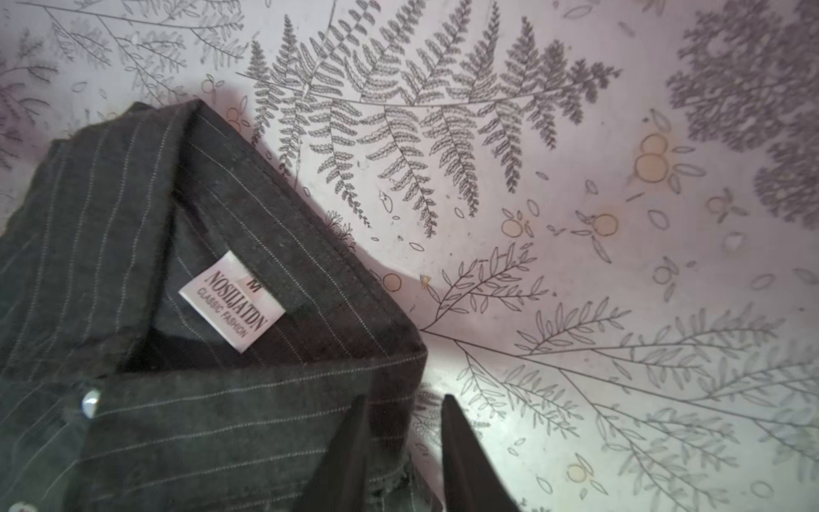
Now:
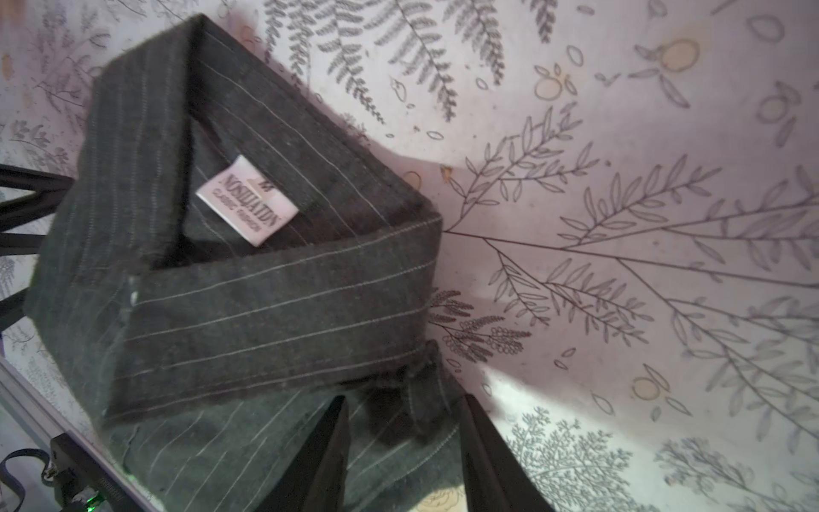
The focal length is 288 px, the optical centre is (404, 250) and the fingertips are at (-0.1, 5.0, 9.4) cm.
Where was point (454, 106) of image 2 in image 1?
[435, 225]
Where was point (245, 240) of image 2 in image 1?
[229, 345]
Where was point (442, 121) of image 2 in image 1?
[423, 236]
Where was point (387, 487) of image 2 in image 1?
out of view
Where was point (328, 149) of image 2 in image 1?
[320, 254]
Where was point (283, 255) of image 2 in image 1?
[275, 373]
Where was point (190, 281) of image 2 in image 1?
[166, 391]
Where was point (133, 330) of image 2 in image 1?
[91, 446]
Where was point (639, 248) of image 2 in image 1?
[574, 362]
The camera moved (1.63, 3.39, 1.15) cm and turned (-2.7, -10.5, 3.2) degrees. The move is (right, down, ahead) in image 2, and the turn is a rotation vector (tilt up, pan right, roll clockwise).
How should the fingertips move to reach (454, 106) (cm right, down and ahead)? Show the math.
Match in image 1: (435, 225)
Lens distortion: small
Corrected for the turn = (435, 225) rotated by (2.7, 10.5, -3.2) degrees = (488, 207)
Shift in y = 207 - 106 = 101 px
Pixels from centre = 207 - 250 = -43 px
Depth = (focal length * move down - pixels from centre * move ahead) / shift = (288 * 3.39 - (-43) * 1.15) / 101 = (976.32 - (-49.45)) / 101 = 1025.77 / 101 = 10.2 cm
Right of the camera: about 1.8 cm
Down from the camera: about -4.8 cm
Offset = (right, down, depth) - fingertips = (1.8, -4.8, 10.2) - (-0.1, 5.0, 9.4) = (1.9, -9.8, 0.8) cm
Between the fingers? no
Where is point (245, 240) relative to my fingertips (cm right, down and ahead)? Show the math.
Match in image 1: (229, 345)
Lens distortion: small
Corrected for the turn = (229, 345) rotated by (2.7, 10.5, -3.2) degrees = (301, 330)
Shift in y = 330 - 240 = 90 px
Pixels from centre = 330 - 250 = 80 px
Depth = (focal length * move down - pixels from centre * move ahead) / shift = (288 * 3.39 - 80 * 1.15) / 90 = (976.32 - 92) / 90 = 884.32 / 90 = 9.8 cm
Right of the camera = (x - centre x) * depth / focal length = (245 - 404) * 9.8 / 288 = -5.4 cm
Down from the camera = (y - centre y) * depth / focal length = (240 - 250) * 9.8 / 288 = -0.3 cm
Offset = (right, down, depth) - fingertips = (-5.4, -0.3, 9.8) - (-0.1, 5.0, 9.4) = (-5.3, -5.3, 0.4) cm
Between the fingers? no
